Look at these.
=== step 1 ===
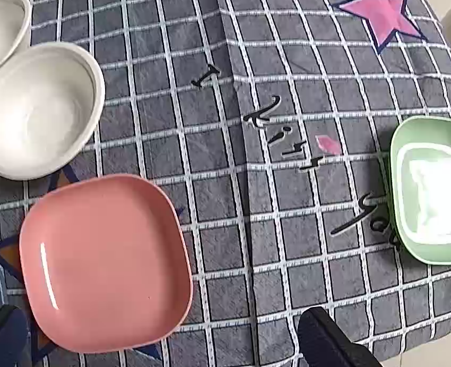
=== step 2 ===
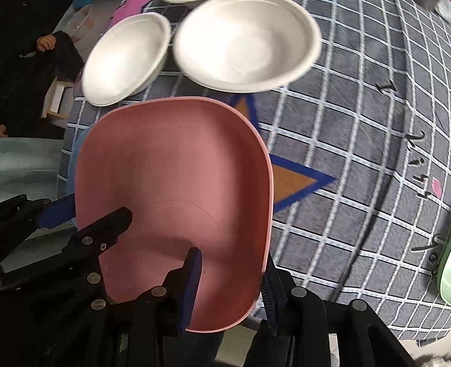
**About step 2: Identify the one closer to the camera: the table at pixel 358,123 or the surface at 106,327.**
the surface at 106,327

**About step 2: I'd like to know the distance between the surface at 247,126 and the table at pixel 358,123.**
about 230 millimetres

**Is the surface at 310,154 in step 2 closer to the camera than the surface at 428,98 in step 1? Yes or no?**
yes

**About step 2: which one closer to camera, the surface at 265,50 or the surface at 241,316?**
the surface at 241,316

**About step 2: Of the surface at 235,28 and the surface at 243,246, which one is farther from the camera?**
the surface at 235,28

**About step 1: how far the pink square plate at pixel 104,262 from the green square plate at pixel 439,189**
about 340 millimetres

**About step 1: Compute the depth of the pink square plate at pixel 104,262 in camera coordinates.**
about 256 millimetres

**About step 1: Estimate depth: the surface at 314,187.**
about 287 millimetres

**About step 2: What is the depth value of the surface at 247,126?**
about 107 millimetres

